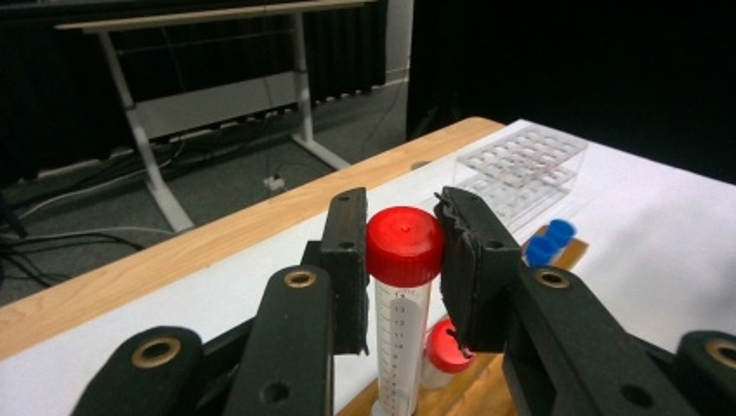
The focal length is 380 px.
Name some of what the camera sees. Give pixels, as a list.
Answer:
- clear plastic rack [521, 163]
- clear graduated tube [403, 248]

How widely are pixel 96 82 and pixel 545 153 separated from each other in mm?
1978

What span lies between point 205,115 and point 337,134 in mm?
740

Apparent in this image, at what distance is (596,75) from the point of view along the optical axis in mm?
979

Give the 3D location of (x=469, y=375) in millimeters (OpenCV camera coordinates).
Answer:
(53, 87, 196)

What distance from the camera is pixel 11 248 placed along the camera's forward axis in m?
1.345

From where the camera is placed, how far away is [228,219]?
48.1 centimetres

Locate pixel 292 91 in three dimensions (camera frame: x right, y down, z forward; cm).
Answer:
(-37.5, -58.4, 186.9)

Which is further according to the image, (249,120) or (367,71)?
(367,71)

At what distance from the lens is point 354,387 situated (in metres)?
0.277

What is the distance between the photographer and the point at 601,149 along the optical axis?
60.1 centimetres

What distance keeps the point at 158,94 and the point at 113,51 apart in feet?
1.613

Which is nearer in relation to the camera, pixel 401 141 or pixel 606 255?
pixel 606 255

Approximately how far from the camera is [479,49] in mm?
1376

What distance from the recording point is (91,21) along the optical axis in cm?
114.2

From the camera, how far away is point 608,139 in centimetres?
98.0

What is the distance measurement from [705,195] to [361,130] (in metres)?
1.821

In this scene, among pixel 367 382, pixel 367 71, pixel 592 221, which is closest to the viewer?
pixel 367 382
